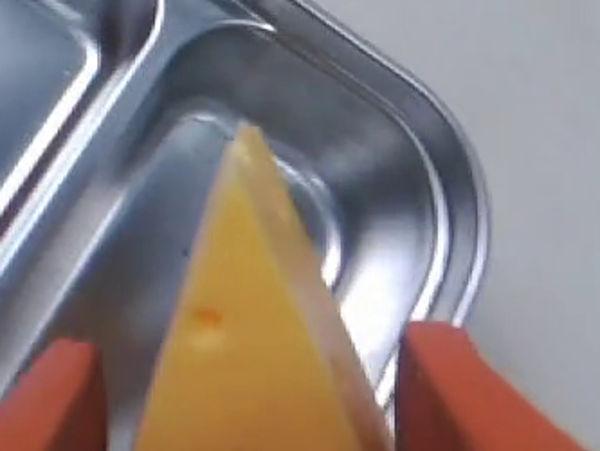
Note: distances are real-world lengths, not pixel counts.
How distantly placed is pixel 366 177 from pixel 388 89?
0.122ft

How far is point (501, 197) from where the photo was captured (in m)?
0.28

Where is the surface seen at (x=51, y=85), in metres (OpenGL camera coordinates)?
(-0.068, 0.038, -0.237)

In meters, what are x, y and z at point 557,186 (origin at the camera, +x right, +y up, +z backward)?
(0.082, 0.013, -0.290)

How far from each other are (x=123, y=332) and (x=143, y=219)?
31 millimetres

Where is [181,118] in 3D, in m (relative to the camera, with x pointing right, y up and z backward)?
(-0.033, 0.030, -0.246)

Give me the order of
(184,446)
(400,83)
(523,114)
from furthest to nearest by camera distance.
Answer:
(523,114)
(400,83)
(184,446)

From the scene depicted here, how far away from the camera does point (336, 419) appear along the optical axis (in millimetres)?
90

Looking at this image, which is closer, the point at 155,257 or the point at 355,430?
the point at 355,430

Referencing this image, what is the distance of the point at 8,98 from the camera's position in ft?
0.76

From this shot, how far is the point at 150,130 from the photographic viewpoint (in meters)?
0.24

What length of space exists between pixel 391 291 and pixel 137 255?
69 mm

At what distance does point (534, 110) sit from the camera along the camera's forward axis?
0.29m

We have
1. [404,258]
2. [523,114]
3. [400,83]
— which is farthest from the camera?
[523,114]

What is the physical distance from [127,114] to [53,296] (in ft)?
0.20

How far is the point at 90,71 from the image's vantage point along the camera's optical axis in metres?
0.24

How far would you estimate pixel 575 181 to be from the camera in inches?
11.50

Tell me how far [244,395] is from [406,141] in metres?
0.13

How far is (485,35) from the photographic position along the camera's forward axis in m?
0.29

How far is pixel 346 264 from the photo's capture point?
0.25 m

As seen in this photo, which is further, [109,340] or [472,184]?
[109,340]

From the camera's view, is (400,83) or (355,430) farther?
(400,83)
